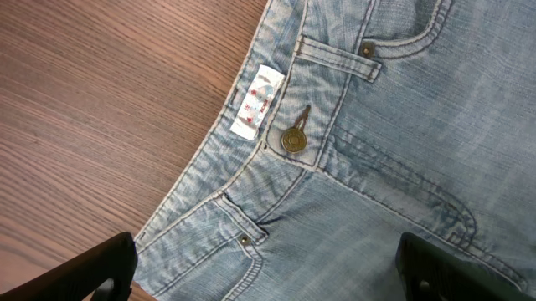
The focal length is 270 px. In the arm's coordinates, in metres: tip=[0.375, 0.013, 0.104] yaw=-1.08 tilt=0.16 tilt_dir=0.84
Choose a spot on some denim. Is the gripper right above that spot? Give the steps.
Denim: pixel (414, 164)
Spot straight below the gripper: (275, 148)
Gap right in the picture ≈ 0.104 m
Gap up in the picture ≈ -0.009 m
Picture right, in the arm's axes = (cos(yaw), sin(yaw)) = (cos(-1.08), sin(-1.08)) = (0.471, -0.882)
Picture up, in the arm's axes = (-sin(yaw), cos(yaw)) = (0.882, 0.471)
Move = gap right × picture right + gap up × picture up = 0.104 × (0.471, -0.882) + (-0.009) × (0.882, 0.471) = (0.041, -0.096) m
Target = tip + move = (0.375, 0.013) + (0.041, -0.096) = (0.416, -0.083) m
Length of the move = √(0.041² + (-0.096)²) = 0.104 m
Lined up (within 0.02 m)? 0.104 ≥ 0.02, so no
